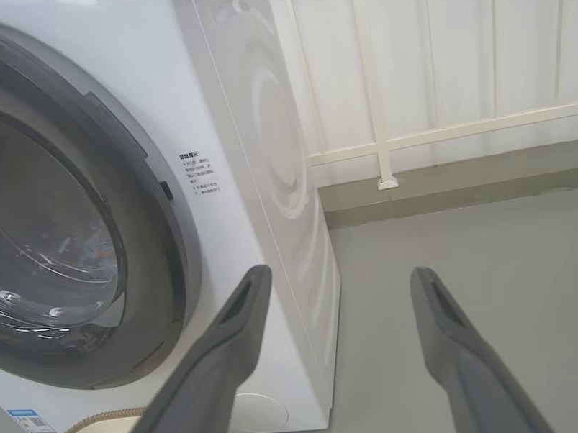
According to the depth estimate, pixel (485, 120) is 117.4cm from the camera.
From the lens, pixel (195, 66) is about 35.4cm away.
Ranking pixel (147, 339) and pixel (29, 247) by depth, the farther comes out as pixel (29, 247).
